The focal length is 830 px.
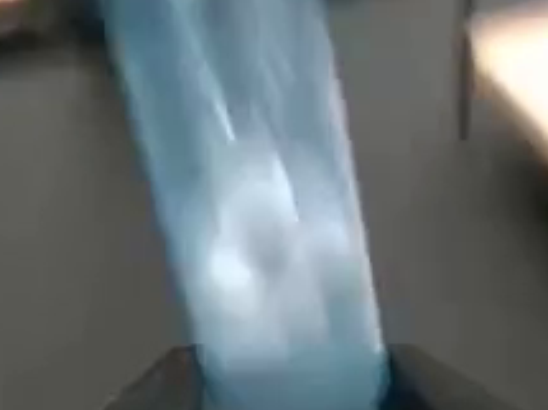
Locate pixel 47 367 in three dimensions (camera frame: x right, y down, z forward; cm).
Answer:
(-9.3, 6.7, 32.8)

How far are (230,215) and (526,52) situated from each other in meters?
0.338

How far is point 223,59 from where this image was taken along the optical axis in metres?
0.088

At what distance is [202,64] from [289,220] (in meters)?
0.019

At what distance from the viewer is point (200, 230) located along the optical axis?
0.092 metres

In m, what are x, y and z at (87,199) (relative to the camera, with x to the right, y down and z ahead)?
(-0.094, -0.002, 0.409)

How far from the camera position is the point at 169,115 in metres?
0.089

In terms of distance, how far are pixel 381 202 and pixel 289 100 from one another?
30.7cm

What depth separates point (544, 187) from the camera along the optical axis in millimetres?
394

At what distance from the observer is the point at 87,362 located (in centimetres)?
32.9

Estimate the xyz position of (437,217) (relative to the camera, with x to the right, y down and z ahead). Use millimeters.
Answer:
(73, 6, 383)

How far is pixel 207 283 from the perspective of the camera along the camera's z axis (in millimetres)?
93

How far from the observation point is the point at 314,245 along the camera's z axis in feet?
0.301

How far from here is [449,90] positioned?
0.458 m

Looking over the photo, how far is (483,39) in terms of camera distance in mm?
410

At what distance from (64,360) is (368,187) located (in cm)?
16.5
